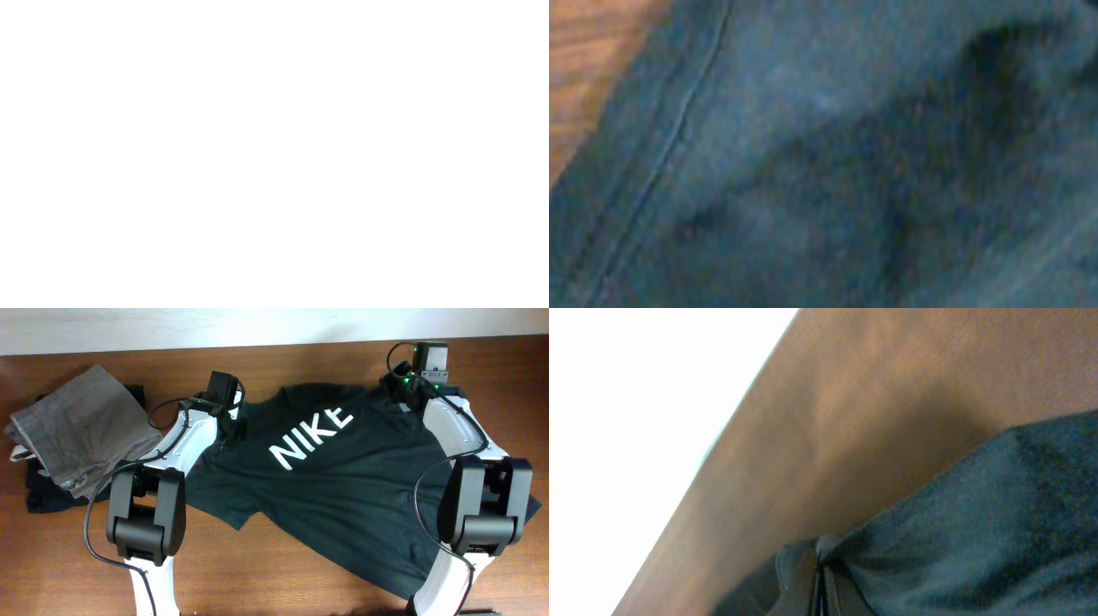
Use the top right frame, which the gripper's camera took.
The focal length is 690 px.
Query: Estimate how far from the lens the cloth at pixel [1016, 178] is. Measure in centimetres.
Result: approx. 11.6 centimetres
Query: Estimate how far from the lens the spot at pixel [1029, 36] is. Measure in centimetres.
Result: approx. 11.6 centimetres
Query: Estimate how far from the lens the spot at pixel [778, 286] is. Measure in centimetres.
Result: approx. 12.0 centimetres
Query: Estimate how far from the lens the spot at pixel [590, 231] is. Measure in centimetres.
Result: approx. 11.8 centimetres
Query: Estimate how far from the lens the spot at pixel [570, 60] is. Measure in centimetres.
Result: approx. 11.5 centimetres
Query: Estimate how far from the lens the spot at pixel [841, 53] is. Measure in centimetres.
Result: approx. 11.6 centimetres
